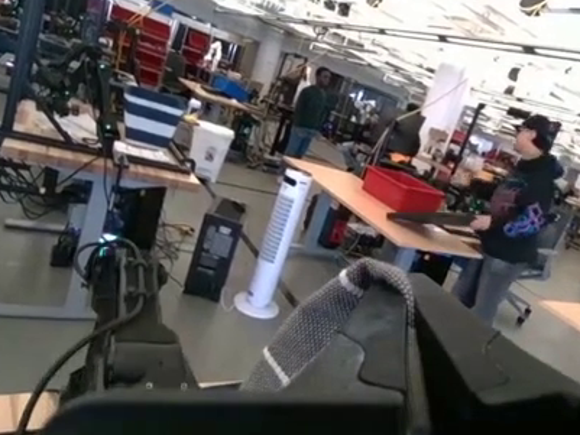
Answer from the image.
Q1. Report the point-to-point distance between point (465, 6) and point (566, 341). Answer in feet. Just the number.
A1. 11.2

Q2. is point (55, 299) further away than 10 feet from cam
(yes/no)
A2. no

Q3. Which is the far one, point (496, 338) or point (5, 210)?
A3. point (5, 210)

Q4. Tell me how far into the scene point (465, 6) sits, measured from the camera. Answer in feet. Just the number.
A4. 14.8

